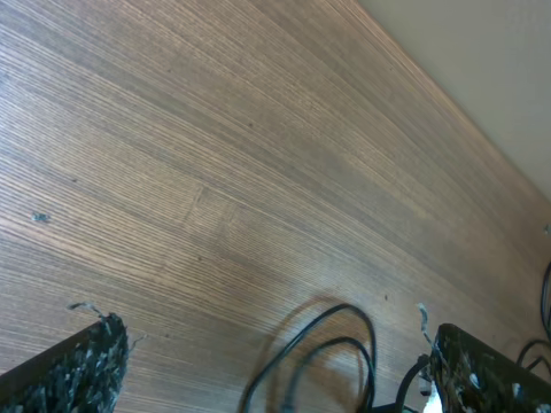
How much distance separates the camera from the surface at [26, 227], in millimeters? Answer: Close to 274 millimeters.
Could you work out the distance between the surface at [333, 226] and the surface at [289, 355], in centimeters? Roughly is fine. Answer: About 14 centimeters.
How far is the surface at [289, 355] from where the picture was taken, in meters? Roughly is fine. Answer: About 0.38 meters.
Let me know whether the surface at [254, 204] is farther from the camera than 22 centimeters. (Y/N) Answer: Y
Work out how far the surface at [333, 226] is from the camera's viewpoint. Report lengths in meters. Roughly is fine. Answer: About 0.41 meters.
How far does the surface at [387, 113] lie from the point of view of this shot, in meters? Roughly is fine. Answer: Looks like 0.46 meters.
